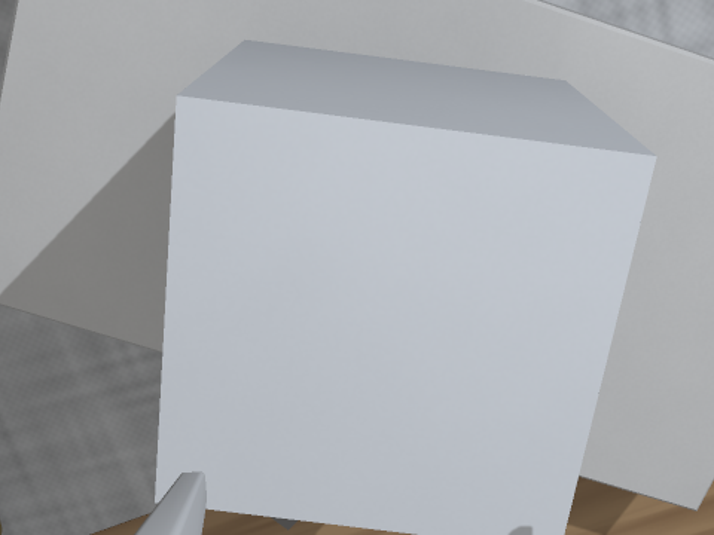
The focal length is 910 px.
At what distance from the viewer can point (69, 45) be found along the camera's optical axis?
18.0cm

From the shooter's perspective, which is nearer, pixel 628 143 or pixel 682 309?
pixel 628 143

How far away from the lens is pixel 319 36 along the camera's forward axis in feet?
0.584

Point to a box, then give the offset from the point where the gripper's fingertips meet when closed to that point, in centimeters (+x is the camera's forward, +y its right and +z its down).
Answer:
(692,256), offset (8.4, 5.7, -2.8)

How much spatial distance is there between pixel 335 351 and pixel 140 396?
118 millimetres

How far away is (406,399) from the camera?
5.26 inches

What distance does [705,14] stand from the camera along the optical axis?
198mm

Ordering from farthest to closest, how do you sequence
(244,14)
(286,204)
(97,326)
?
(97,326) → (244,14) → (286,204)

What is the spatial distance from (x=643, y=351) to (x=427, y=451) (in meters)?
0.082

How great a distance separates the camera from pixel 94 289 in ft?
0.649

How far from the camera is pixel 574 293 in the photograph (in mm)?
127

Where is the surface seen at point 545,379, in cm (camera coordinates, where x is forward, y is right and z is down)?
(13.2, 2.7, 1.6)

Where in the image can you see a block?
(390, 290)

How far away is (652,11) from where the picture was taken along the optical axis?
198mm

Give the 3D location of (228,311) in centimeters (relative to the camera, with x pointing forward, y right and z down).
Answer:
(12.9, -1.8, 0.6)

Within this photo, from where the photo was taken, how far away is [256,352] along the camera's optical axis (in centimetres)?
13.2

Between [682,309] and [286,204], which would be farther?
[682,309]

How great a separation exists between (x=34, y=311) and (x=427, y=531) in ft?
0.345
